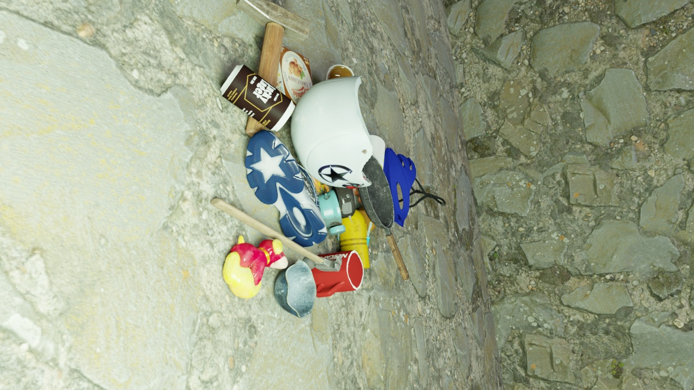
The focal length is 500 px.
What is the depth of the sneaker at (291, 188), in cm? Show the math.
Edge pixels: (248, 140), (323, 240)
Physical span across the line of sight ~ 25.9 cm
Apparent span = sqrt((323 - 248)**2 + (240 - 140)**2) = 125 px
Distance = focal length * physical span / apparent span = 500 * 25.9 / 125 = 103.6 cm
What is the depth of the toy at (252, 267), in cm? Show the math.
Edge pixels: (223, 266), (287, 266)
Physical span across the line of sight ~ 11.5 cm
Apparent span = 287 - 223 = 64 px
Distance = focal length * physical span / apparent span = 500 * 11.5 / 64 = 89.8 cm
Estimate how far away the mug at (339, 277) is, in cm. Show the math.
Edge pixels: (313, 277), (363, 267)
Physical span across the line of sight ~ 11.3 cm
Apparent span = sqrt((363 - 313)**2 + (277 - 267)**2) = 51 px
Distance = focal length * physical span / apparent span = 500 * 11.3 / 51 = 110.8 cm
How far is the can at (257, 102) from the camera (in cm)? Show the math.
Edge pixels: (228, 77), (287, 120)
Physical span across the line of sight ~ 13.9 cm
Apparent span = sqrt((287 - 228)**2 + (120 - 77)**2) = 73 px
Distance = focal length * physical span / apparent span = 500 * 13.9 / 73 = 95.2 cm
